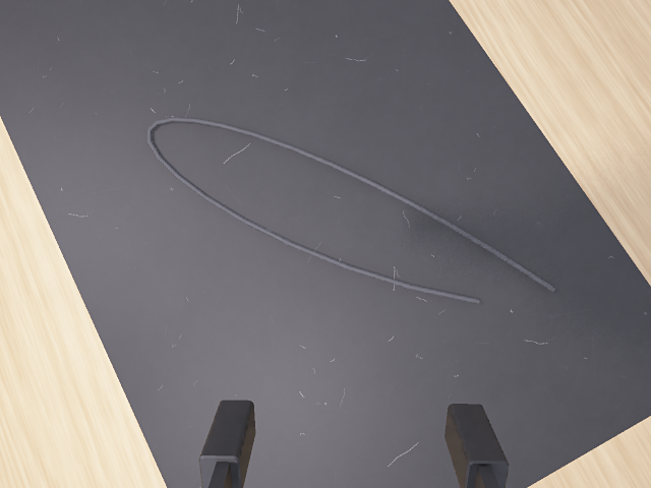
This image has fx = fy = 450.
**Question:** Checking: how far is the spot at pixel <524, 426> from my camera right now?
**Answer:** 14.2 inches

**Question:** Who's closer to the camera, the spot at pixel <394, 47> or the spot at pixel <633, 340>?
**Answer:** the spot at pixel <633, 340>

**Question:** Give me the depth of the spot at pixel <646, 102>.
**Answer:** 15.6 inches

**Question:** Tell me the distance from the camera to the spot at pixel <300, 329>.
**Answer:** 15.2 inches

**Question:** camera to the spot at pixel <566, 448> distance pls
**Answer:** 14.0 inches

